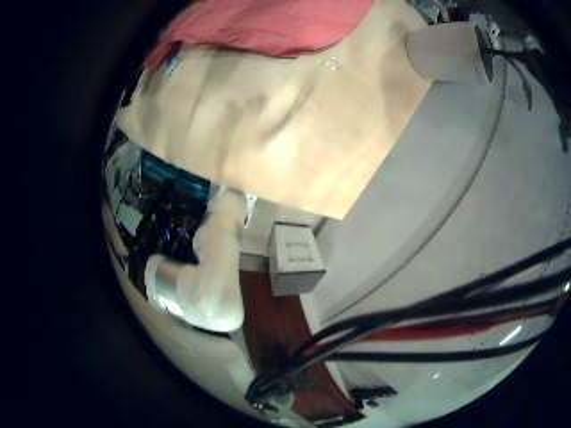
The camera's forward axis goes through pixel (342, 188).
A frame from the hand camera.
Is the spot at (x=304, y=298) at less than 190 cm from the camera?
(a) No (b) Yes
b
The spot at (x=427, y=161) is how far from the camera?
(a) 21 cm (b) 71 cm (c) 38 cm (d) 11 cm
b
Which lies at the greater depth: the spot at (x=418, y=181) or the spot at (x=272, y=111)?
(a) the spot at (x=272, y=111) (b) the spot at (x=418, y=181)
b
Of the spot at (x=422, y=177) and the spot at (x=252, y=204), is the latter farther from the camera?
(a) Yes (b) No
b
